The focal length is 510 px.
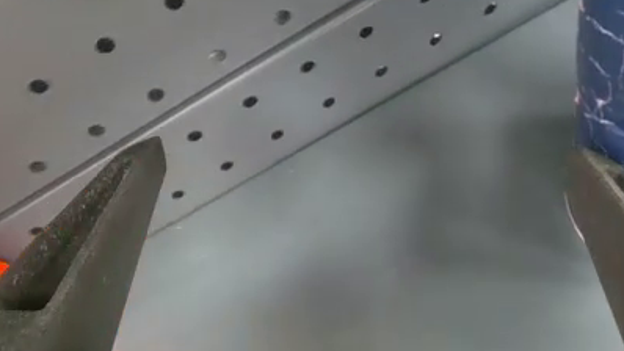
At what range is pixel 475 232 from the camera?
186 mm

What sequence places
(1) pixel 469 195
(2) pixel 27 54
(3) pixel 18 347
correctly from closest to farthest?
(3) pixel 18 347, (2) pixel 27 54, (1) pixel 469 195

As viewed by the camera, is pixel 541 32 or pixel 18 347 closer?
pixel 18 347

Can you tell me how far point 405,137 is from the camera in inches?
8.43

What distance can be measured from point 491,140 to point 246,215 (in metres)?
0.106

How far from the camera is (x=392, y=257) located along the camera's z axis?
192 millimetres

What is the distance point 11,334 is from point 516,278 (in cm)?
15.2

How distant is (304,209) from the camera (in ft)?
0.701

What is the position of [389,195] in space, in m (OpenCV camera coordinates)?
(0.031, 0.008, 0.204)

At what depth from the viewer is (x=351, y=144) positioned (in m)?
0.220

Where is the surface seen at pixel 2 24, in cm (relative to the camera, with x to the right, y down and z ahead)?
(-8.3, -4.1, 13.9)

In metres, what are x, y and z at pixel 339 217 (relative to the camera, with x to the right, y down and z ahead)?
(0.011, 0.017, 0.207)

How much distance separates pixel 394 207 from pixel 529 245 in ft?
0.168

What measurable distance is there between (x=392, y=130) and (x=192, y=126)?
0.083 m

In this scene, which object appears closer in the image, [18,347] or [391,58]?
[18,347]

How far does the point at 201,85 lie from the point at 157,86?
0.015 metres

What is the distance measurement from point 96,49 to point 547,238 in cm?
16.0

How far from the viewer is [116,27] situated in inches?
5.99

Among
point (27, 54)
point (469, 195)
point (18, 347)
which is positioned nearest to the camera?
point (18, 347)

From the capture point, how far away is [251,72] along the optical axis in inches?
7.22

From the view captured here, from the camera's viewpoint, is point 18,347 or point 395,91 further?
point 395,91

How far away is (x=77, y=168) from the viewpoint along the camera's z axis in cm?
18.7

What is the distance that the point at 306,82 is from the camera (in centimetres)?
19.7
